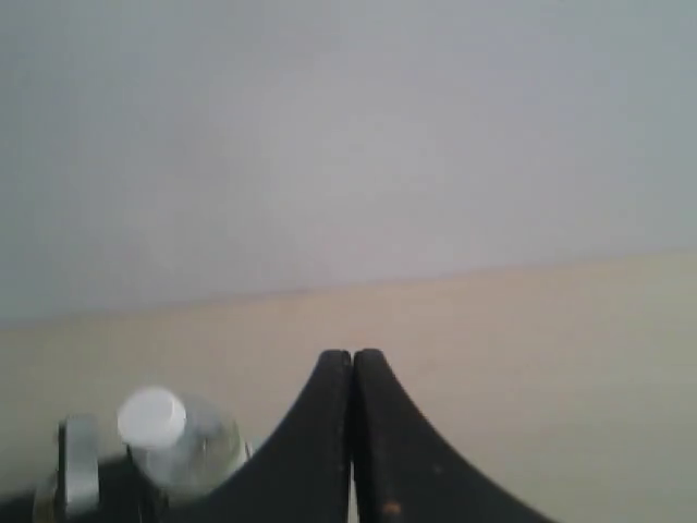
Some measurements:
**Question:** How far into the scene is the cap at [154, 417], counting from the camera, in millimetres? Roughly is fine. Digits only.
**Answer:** 343

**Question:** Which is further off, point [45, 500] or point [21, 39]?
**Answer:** point [21, 39]

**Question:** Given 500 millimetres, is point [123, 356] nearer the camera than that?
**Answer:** No

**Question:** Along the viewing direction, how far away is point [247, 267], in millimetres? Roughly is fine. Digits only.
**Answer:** 703

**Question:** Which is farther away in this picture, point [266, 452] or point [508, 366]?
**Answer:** point [508, 366]

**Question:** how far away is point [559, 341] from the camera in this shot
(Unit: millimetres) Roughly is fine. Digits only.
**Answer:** 582

